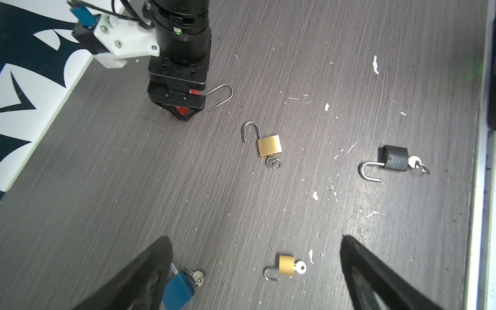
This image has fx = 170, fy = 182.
(1) If something were placed exactly halfway between the small brass padlock located at (287,265) and the blue padlock located at (178,291), would it appear to the left of the small brass padlock located at (287,265)?
Solution: Yes
(2) Sweeping your gaze from the left side of the picture, which of the blue padlock located at (178,291) or the small brass padlock located at (287,265) would you notice later?
Solution: The small brass padlock
